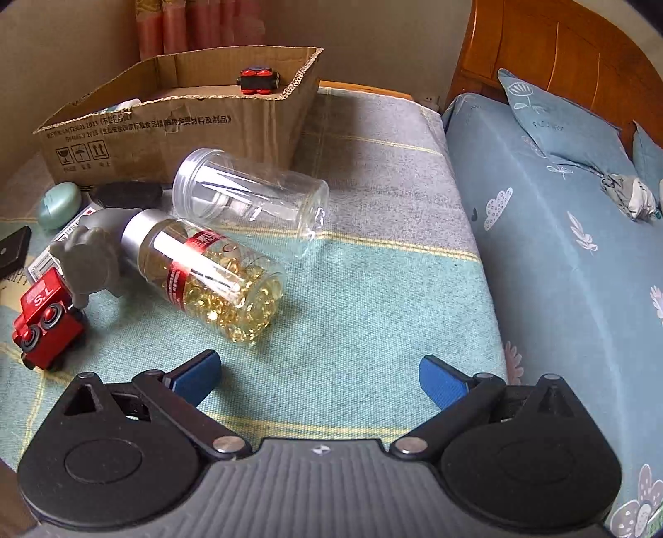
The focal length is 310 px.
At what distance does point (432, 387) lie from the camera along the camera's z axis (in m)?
0.120

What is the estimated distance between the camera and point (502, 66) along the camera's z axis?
0.752m

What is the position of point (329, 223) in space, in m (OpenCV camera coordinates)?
(0.006, -0.043, 0.217)

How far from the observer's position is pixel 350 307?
0.589 feet

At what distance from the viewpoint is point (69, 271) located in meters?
0.127

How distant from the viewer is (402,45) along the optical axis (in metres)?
0.910

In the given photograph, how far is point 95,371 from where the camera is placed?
0.453ft

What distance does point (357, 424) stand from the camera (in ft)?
0.455

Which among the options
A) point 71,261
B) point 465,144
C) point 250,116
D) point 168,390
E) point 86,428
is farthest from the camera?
point 465,144

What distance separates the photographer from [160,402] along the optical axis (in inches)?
2.75

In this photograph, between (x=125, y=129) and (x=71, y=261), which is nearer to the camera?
(x=71, y=261)

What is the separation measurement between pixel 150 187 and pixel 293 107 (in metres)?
0.130

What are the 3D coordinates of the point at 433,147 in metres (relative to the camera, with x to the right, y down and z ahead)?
(0.128, -0.156, 0.310)

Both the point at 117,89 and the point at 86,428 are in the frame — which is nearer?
the point at 86,428

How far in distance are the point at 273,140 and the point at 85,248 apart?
138mm

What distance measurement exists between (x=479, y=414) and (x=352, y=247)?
153mm

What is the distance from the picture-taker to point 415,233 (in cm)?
22.1

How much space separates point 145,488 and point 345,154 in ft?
0.966

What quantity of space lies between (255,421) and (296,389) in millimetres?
27

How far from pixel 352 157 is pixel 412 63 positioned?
3.562 feet

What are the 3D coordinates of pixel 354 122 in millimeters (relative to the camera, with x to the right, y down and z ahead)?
(40, -190, 326)

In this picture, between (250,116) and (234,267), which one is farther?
(250,116)

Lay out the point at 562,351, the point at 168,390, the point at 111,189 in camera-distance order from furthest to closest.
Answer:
the point at 562,351 > the point at 111,189 > the point at 168,390
